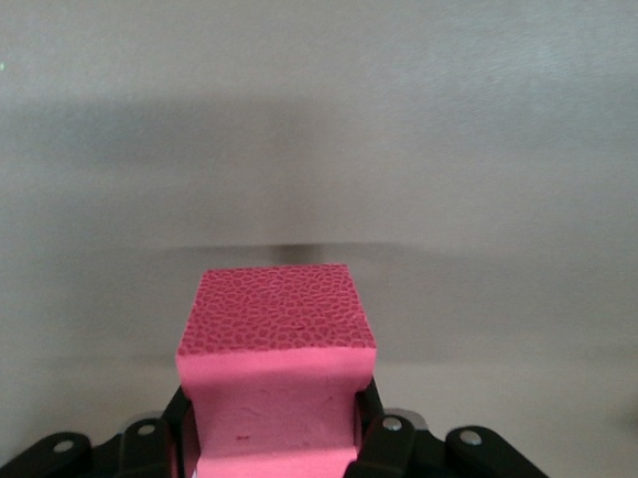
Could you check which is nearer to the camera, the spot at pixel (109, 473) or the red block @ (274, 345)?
spot at pixel (109, 473)
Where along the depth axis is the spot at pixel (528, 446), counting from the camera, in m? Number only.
0.26
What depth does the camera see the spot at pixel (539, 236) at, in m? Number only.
0.22
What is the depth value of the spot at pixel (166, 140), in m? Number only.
0.20
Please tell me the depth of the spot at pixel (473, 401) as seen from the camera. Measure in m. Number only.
0.25
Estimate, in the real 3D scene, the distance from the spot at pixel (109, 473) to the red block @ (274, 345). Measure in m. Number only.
0.05
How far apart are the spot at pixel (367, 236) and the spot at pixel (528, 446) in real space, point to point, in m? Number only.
0.16
